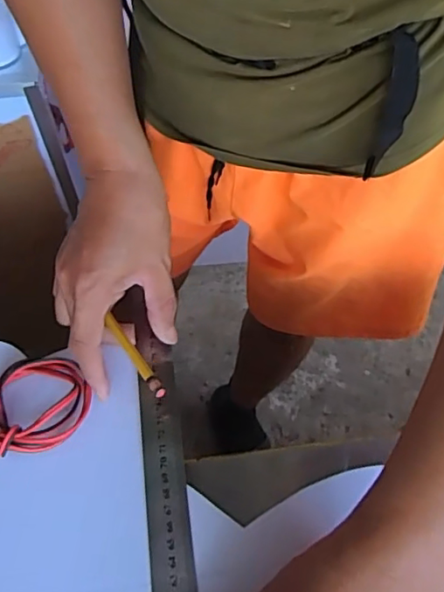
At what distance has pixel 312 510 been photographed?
384 millimetres

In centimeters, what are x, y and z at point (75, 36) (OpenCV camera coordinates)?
(-10.0, -17.8, 36.2)

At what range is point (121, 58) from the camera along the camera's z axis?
38.1cm

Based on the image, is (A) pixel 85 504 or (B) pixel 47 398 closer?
(A) pixel 85 504

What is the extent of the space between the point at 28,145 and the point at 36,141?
0.016 m

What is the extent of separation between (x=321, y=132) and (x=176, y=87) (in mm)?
128

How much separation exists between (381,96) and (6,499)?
1.294ft

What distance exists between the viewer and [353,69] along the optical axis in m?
0.406

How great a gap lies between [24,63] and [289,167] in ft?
1.185

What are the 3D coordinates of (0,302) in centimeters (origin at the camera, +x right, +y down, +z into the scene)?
(-36.2, 0.9, 89.5)

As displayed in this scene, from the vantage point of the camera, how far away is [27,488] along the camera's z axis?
1.296 feet

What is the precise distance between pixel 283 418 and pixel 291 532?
84.7 cm

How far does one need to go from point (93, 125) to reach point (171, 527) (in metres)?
0.272

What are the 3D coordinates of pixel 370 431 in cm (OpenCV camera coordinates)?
(30.3, 27.5, 120.6)

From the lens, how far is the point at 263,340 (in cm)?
91.4

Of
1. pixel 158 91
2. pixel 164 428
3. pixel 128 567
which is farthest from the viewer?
pixel 158 91

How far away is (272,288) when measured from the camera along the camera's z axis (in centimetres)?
66.4

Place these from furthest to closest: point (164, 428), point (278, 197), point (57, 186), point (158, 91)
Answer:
1. point (57, 186)
2. point (278, 197)
3. point (158, 91)
4. point (164, 428)

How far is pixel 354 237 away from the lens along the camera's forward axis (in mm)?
537

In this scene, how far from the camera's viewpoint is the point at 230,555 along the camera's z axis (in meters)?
0.368

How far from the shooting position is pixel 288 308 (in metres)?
0.670

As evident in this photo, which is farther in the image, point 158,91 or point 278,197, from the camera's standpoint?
point 278,197

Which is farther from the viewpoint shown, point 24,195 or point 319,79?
point 24,195
